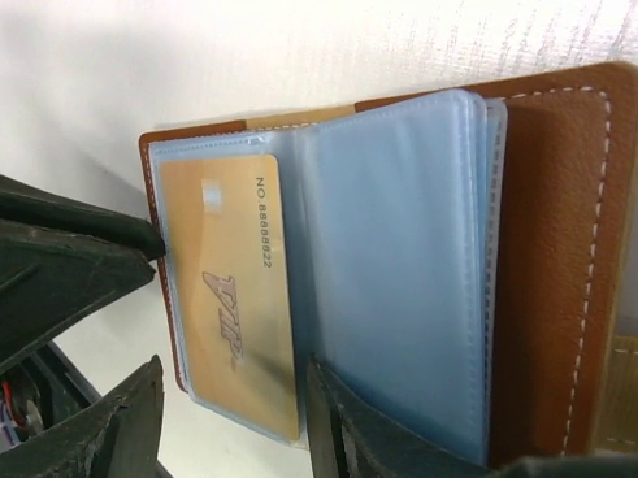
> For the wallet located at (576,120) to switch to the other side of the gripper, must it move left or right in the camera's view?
Left.
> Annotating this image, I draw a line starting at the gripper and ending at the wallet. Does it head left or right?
Right.
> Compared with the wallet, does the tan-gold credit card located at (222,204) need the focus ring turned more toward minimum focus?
No.
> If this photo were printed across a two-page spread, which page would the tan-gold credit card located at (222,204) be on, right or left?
Left.
